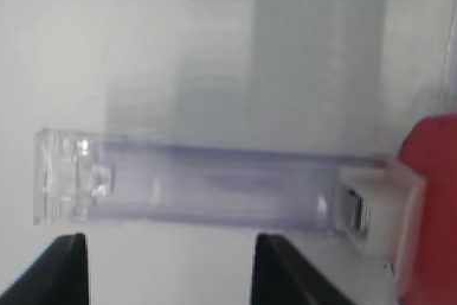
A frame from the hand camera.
**Relative to the gripper, how far over to the left or right is the tomato slice @ (456,234) (centimeters)? Use a full sentence.**
I need to move sideways to line up with the tomato slice @ (456,234), and the move is 8.9 centimeters right.

**Estimate the distance between the camera and the tomato slice @ (456,234). (in centimeters) Use a full sentence.**
In camera coordinates, the tomato slice @ (456,234) has a depth of 18.1 centimeters.

